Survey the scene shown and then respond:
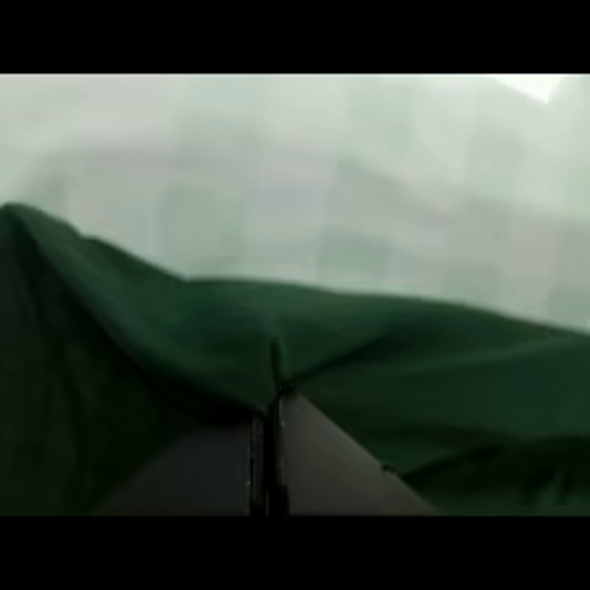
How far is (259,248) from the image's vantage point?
284 mm

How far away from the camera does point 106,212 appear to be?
0.833 ft

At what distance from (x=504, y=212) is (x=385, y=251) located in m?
0.08

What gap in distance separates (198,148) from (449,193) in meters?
0.14

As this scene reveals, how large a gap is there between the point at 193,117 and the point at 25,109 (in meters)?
0.07

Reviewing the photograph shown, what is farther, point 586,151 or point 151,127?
point 586,151

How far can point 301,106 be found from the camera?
11.39 inches

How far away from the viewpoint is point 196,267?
27.2 centimetres

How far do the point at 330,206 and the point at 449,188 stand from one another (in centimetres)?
7.3

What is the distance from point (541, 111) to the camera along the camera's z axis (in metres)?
0.35

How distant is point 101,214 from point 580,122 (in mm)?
280

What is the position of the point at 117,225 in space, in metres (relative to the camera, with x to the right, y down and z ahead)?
(-0.064, -0.032, 0.256)

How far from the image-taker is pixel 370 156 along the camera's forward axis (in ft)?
1.01

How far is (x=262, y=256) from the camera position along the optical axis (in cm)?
28.5

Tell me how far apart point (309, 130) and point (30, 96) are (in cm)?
12.1

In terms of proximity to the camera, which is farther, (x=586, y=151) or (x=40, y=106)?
(x=586, y=151)

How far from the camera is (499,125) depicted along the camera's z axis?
0.34 metres

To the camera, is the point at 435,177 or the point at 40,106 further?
the point at 435,177

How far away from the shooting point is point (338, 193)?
0.30 metres

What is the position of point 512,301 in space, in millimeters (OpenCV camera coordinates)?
(133, -2, 354)

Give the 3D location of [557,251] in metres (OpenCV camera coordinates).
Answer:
(0.163, -0.031, 0.366)
